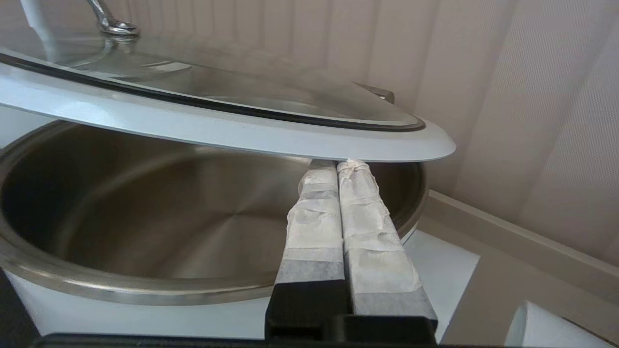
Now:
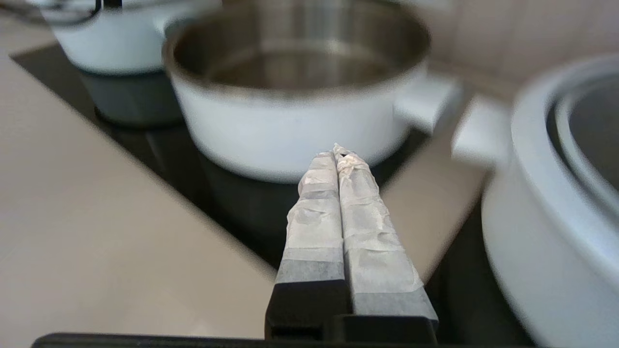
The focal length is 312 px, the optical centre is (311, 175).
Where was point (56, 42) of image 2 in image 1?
out of view
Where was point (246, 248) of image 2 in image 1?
out of view
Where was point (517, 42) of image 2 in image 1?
[545, 183]
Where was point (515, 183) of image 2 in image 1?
out of view
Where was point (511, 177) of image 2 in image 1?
out of view
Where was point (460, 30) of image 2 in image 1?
[464, 156]
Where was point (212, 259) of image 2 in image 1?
out of view
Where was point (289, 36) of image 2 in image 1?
hidden
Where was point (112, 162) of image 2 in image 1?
out of view
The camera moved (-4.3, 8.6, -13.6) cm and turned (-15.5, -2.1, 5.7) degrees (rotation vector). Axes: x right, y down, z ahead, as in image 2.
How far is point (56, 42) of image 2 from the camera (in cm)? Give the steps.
In image 1: out of view, so can't triangulate
Depth by eye ≈ 70.3 cm
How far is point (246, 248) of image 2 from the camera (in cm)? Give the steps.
In image 1: out of view, so can't triangulate
Depth by eye ≈ 29.7 cm
